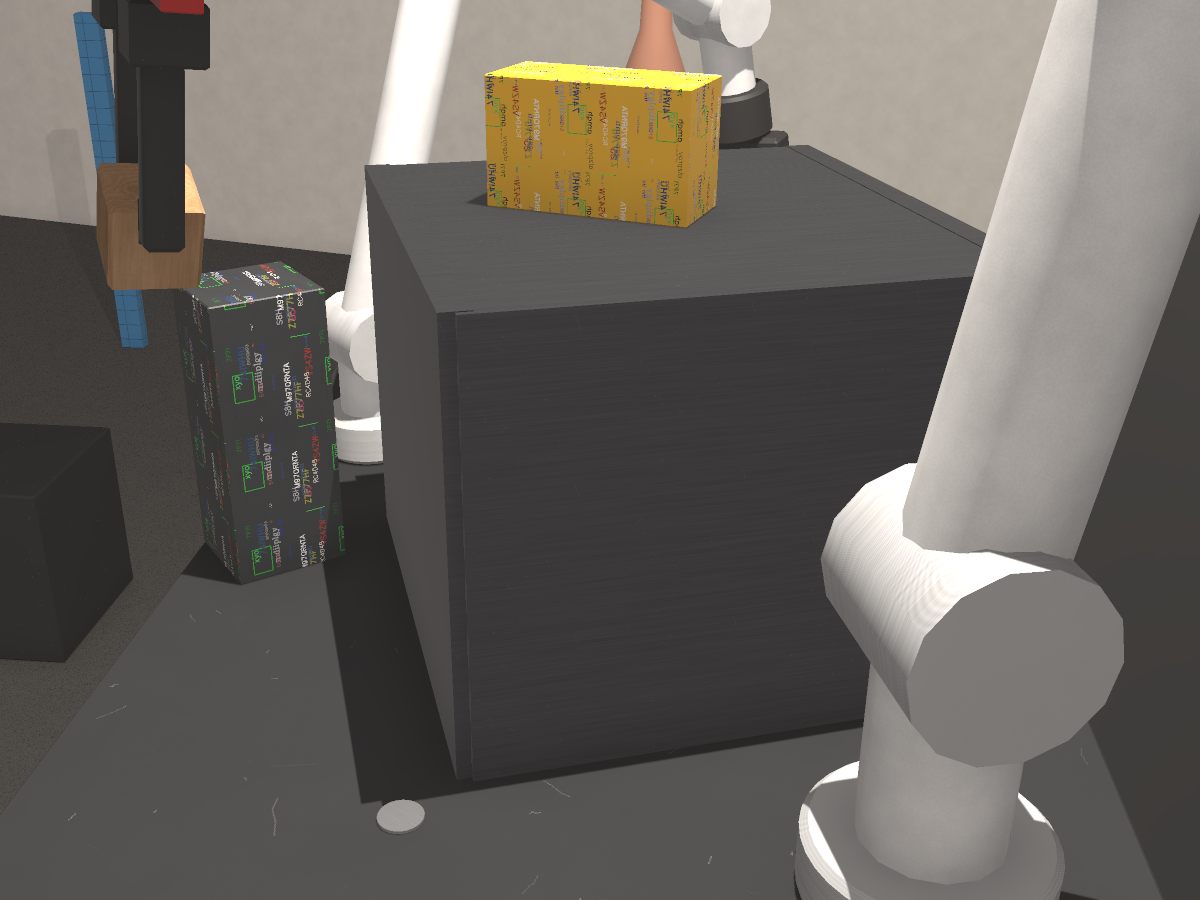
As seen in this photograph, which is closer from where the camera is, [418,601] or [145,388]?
[418,601]

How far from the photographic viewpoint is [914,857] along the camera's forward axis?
576 mm

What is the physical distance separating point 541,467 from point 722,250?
0.16 meters

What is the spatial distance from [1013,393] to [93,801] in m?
0.50

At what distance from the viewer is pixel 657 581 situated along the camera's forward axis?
2.204 ft

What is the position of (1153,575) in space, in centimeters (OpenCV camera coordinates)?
(45.1, 10.2, 107.2)

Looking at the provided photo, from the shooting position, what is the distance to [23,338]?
3919 millimetres

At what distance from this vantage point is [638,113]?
70.9cm

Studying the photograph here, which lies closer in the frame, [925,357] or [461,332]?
[461,332]

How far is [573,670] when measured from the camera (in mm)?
680

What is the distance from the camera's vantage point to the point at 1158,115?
0.45 meters

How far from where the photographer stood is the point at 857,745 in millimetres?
724

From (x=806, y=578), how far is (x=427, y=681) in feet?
0.77

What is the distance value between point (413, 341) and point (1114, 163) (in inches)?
14.23

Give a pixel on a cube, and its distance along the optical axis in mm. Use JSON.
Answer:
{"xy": [123, 235], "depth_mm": 416}

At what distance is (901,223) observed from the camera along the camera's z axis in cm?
73.9

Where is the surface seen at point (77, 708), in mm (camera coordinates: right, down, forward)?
(-890, 440, 2242)

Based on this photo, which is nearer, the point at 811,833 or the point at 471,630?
the point at 811,833
